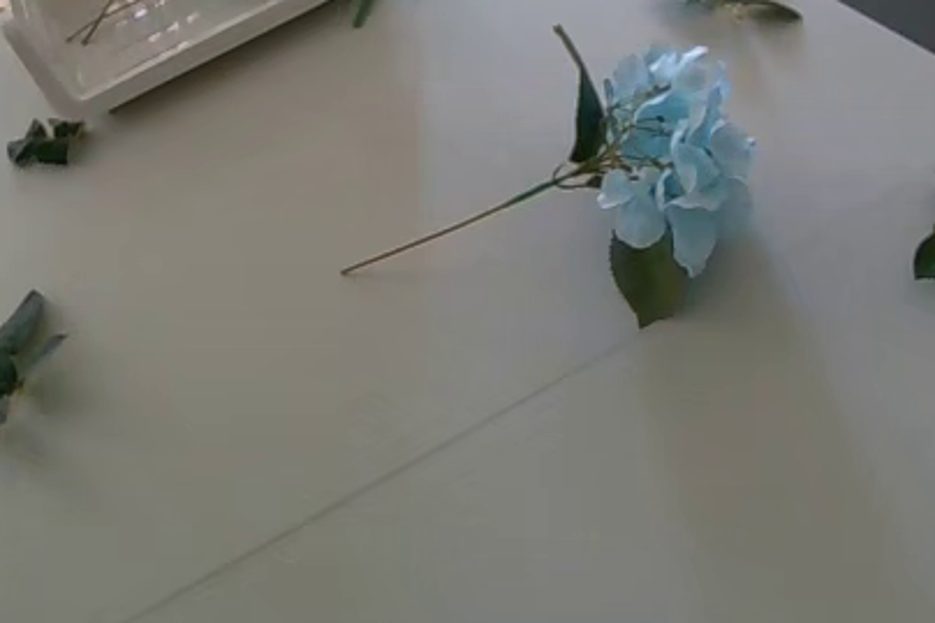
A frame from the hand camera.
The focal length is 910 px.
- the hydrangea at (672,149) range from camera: 526 millimeters
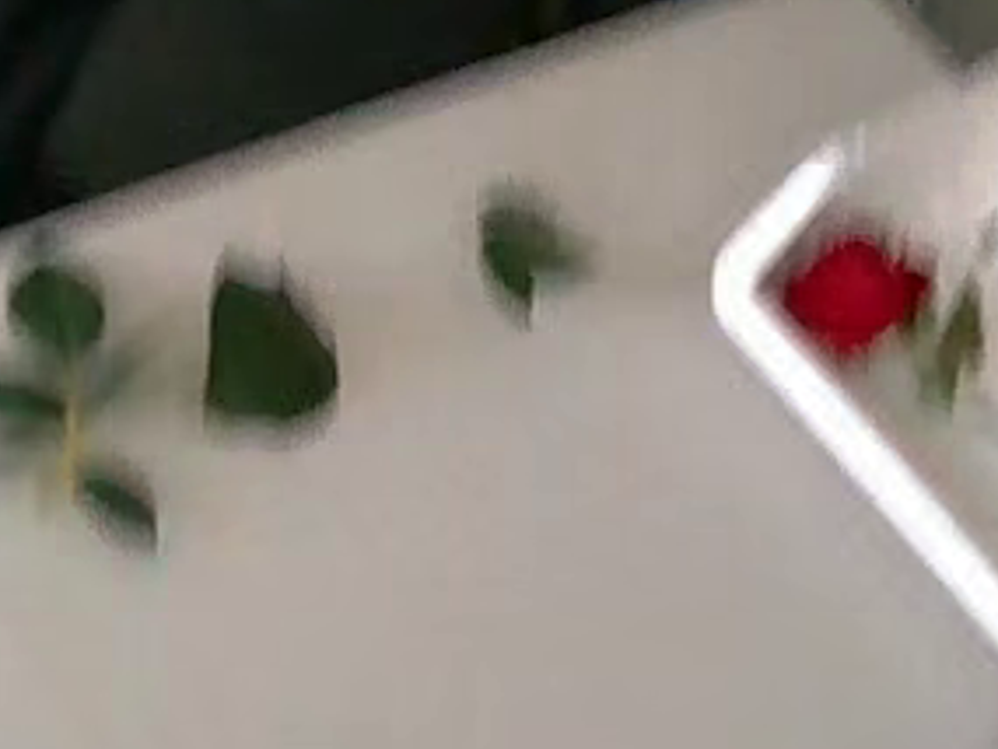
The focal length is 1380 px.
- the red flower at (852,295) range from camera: 795 millimeters
